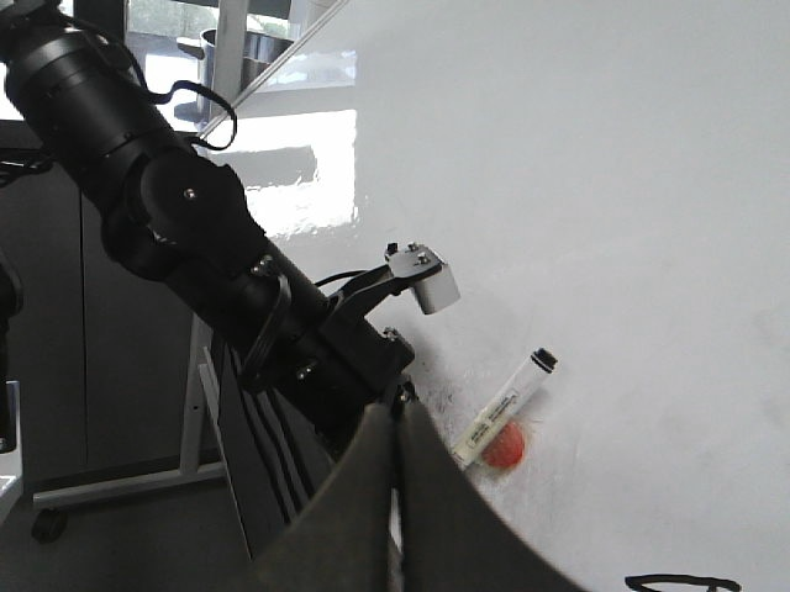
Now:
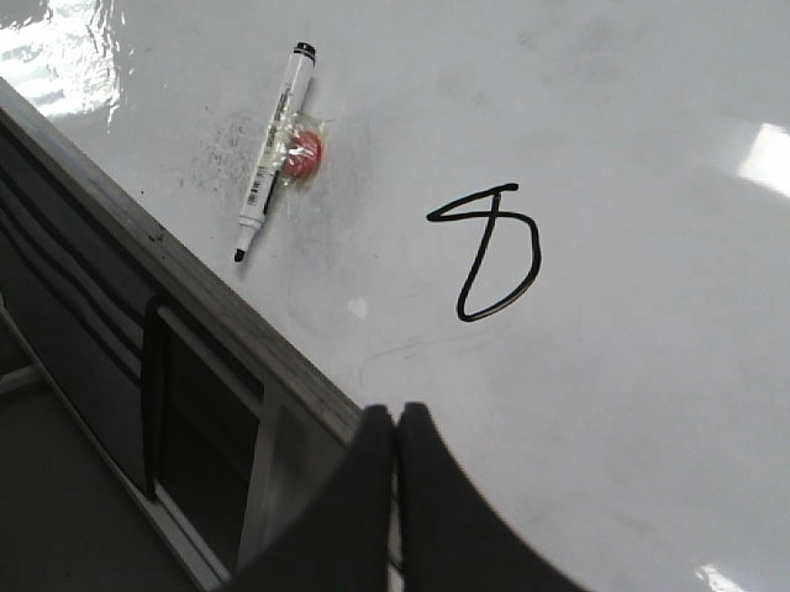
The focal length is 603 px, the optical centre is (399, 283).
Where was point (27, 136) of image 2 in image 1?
hidden
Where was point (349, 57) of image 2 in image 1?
[569, 360]
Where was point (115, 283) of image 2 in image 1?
[308, 468]
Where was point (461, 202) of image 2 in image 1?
[667, 579]
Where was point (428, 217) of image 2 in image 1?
[627, 581]
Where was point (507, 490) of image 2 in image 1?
out of view
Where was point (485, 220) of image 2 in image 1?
out of view
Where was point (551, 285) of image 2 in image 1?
out of view
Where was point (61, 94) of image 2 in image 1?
hidden
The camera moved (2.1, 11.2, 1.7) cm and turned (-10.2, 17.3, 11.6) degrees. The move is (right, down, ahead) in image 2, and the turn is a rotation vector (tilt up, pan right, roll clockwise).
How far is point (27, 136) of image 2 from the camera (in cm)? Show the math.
In image 1: hidden, so can't triangulate
Depth by eye ~ 47.4 cm
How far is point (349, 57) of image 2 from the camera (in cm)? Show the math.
In image 1: (569, 360)
Lens distortion: small
Without the rotation = (569, 360) rotated by (10.2, -17.3, -11.6) degrees = (384, 235)
Parallax in y = 235 - 57 = 178 px
Pixels from centre = 235 - 283 = -48 px
Depth = (focal length * move down - pixels from centre * move ahead) / parallax = (603 * 11.2 - (-48) * 1.7) / 178 = (6753.6 - (-81.6)) / 178 = 6835.2 / 178 = 38.4 cm
